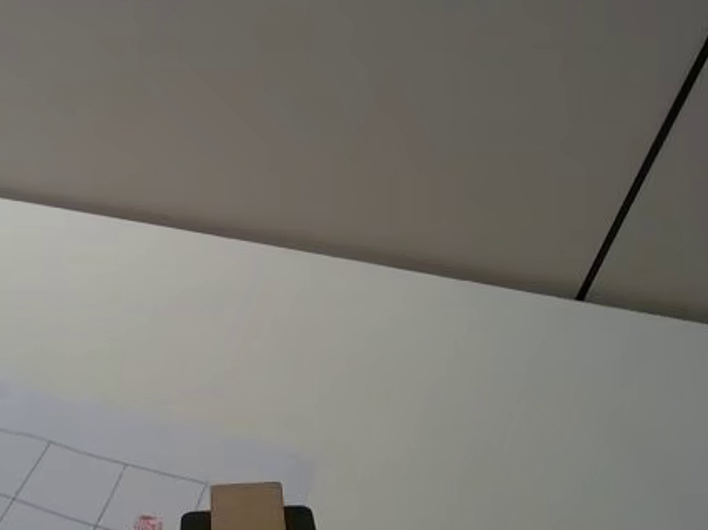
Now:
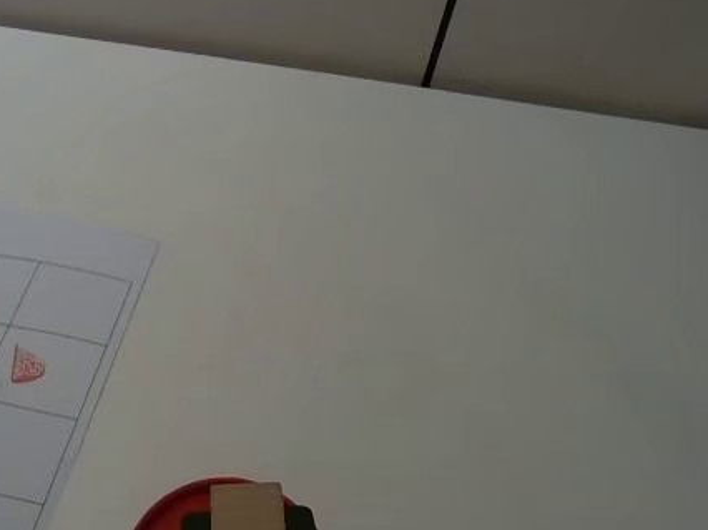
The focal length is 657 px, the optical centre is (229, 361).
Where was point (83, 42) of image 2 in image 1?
[239, 251]
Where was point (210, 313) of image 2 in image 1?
out of view
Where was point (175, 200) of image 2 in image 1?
[332, 420]
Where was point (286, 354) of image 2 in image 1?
out of view
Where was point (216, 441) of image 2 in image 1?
out of view
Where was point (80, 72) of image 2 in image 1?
[237, 282]
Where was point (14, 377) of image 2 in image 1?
out of view
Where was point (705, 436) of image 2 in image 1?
out of view
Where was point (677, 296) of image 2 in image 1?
out of view
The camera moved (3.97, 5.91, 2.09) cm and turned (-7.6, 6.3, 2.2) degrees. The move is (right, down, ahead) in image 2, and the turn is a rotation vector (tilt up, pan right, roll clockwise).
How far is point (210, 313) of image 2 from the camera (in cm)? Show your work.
Match in image 1: out of view, so can't triangulate
Depth ≈ 27.3 cm
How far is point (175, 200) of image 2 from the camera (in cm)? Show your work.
Match in image 1: (332, 420)
Lens distortion: small
Without the rotation = (332, 420) rotated by (7.6, -6.3, -2.2) degrees = (259, 330)
Shift in y = 330 - 200 = 130 px
Pixels from centre = 330 - 361 = -31 px
Depth = (focal length * move down - pixels from centre * move ahead) / shift = (657 * 5.91 - (-31) * 2.09) / 130 = (3882.87 - (-64.79)) / 130 = 3947.66 / 130 = 30.4 cm
